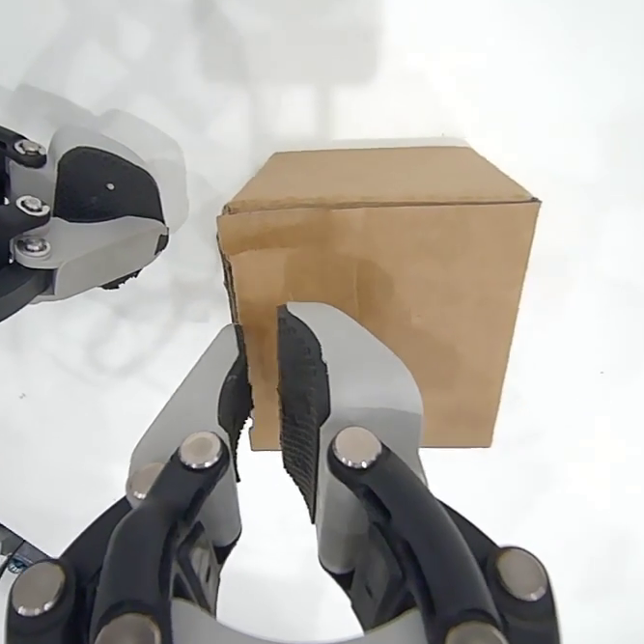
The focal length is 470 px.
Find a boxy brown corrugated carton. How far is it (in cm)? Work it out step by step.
Location: (415, 238)
Endpoints: (230, 298), (519, 294)
Size in the image = sqrt((519 - 230)^2 + (298 - 294)^2) = 289 px
True size: about 7.6 cm
Distance from the camera = focal length * true size / size in the image = 470 * 7.6 / 289 = 12.4 cm
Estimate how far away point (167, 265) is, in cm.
22.1
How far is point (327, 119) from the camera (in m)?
0.182
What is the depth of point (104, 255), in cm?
15.5
